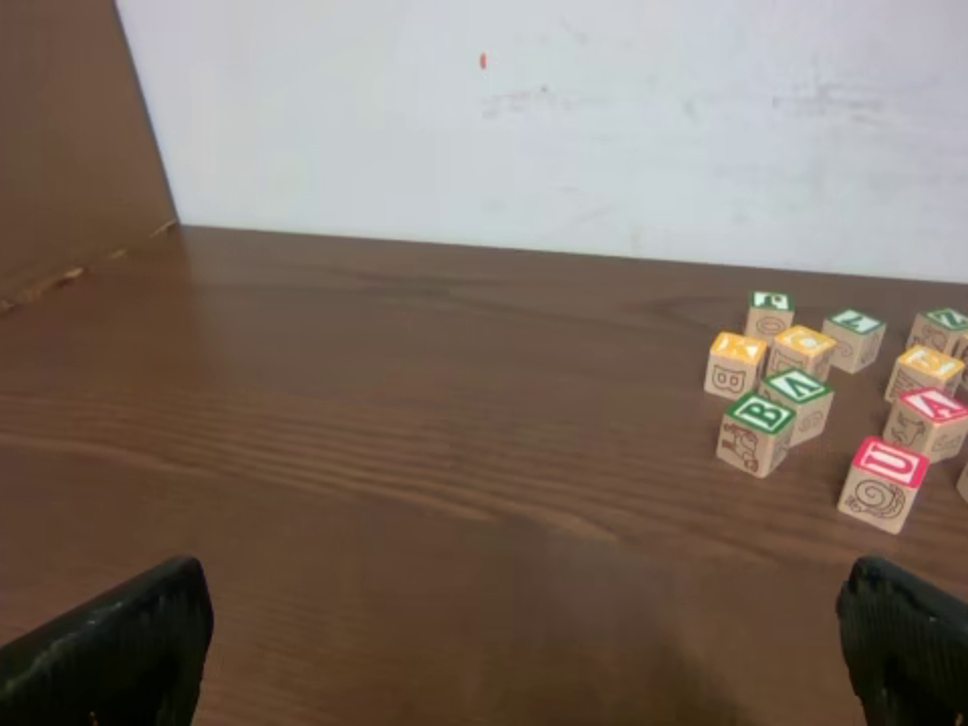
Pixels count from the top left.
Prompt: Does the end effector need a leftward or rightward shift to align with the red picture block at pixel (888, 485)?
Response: Right, that's it.

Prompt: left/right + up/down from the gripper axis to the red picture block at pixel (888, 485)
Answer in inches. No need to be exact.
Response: You'd move 7 inches to the right and 5 inches down.

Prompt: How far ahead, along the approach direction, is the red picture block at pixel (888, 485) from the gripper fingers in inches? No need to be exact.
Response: I'd say 7 inches.

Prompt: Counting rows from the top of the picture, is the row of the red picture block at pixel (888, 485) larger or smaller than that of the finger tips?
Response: The row number is smaller for the red picture block at pixel (888, 485).

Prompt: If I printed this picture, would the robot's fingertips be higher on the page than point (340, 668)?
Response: Yes.

